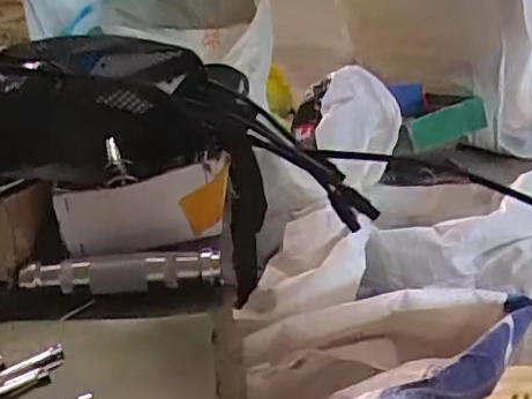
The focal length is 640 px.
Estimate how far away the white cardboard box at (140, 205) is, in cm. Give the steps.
Edges: (59, 227), (225, 194)
Actual size across the view ≈ 12.6 cm
Size in pixels = √((225 − 59)² + (227 − 194)²) = 169 px
Depth = focal length × actual size / size in pixels = 640 × 12.6 / 169 = 47.7 cm
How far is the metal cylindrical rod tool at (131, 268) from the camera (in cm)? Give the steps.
Edges: (18, 281), (221, 266)
Actual size across the view ≈ 14.3 cm
Size in pixels = √((221 − 18)² + (281 − 266)²) = 204 px
Depth = focal length × actual size / size in pixels = 640 × 14.3 / 204 = 44.9 cm
